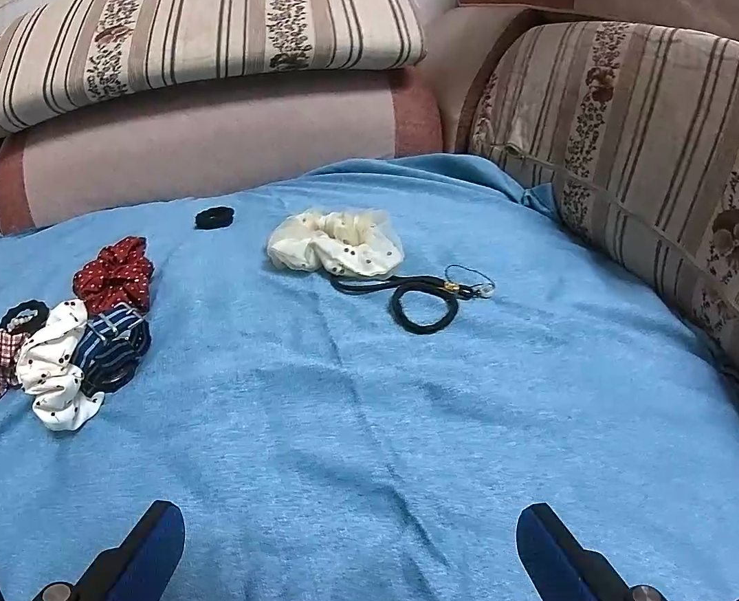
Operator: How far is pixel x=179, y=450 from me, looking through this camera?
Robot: about 21.8 centimeters
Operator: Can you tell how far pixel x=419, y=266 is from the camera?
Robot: about 39.3 centimeters
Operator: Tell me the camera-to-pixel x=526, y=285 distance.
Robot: about 38.7 centimeters
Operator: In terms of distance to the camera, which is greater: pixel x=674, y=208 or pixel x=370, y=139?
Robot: pixel x=370, y=139
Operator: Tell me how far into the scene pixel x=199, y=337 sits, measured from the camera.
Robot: about 30.2 centimeters
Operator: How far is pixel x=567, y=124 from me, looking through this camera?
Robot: about 50.3 centimeters
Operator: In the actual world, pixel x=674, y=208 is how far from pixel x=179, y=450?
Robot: about 48.8 centimeters
